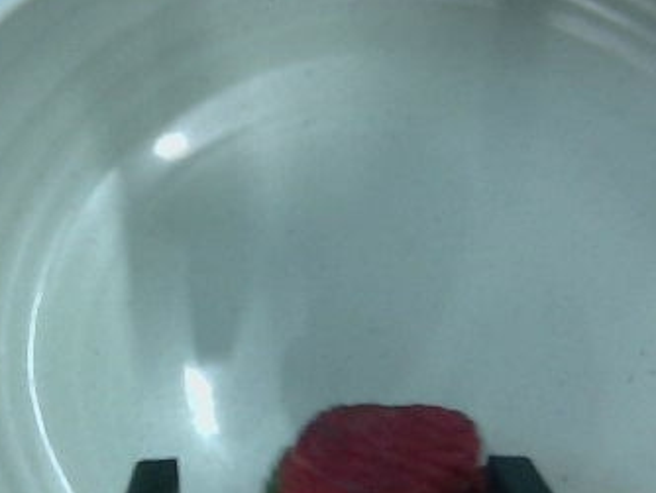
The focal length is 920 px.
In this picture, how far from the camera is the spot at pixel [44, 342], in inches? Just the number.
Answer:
6.6
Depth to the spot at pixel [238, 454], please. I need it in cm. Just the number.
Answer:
18.2
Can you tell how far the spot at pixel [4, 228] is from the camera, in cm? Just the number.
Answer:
15.6
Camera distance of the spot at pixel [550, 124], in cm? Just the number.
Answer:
15.7
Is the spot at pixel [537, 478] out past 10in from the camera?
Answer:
No.
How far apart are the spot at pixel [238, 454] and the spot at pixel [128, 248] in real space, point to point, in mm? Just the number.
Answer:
48
